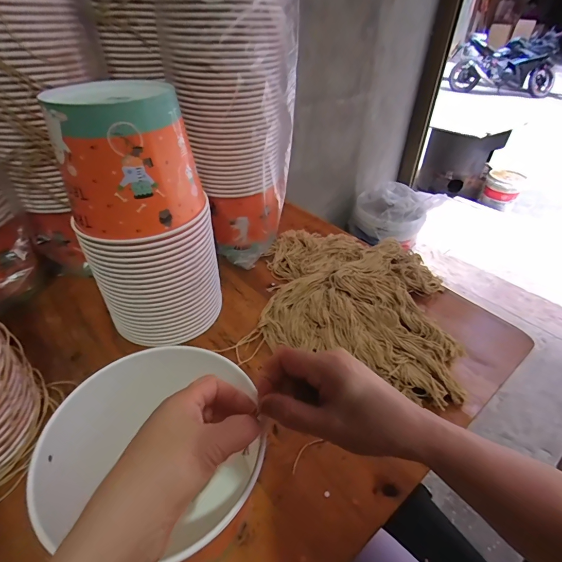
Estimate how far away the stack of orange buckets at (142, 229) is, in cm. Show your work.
Endpoints: (106, 79), (176, 345)
True size ≈ 34.7 cm
Size in pixels = √((176 - 106)² + (345 - 79)²) = 275 px
Focal length ≈ 340 px
Depth = focal length × true size / size in pixels = 340 × 34.7 / 275 = 42.9 cm
